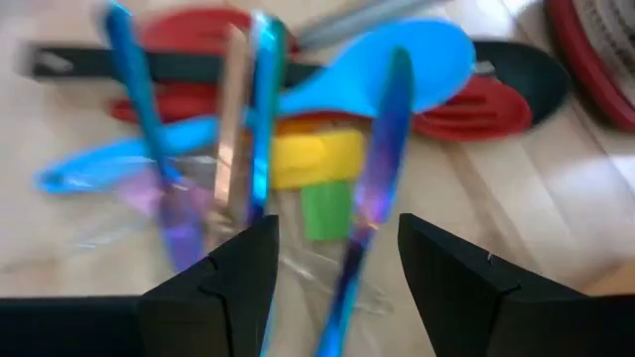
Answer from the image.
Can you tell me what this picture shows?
A dark two-fingered gripper is held over a pale wooden surface scattered with shiny iridescent cutlery, blue, red and black utensils, and small yellow and green pieces.

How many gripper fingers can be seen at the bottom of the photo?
There are two gripper fingers in view.

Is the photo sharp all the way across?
No, much of it is blurry, especially toward the left side.

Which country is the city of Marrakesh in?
Morocco

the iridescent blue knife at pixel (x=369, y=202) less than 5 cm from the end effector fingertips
no

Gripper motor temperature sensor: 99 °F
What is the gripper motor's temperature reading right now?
99 °F

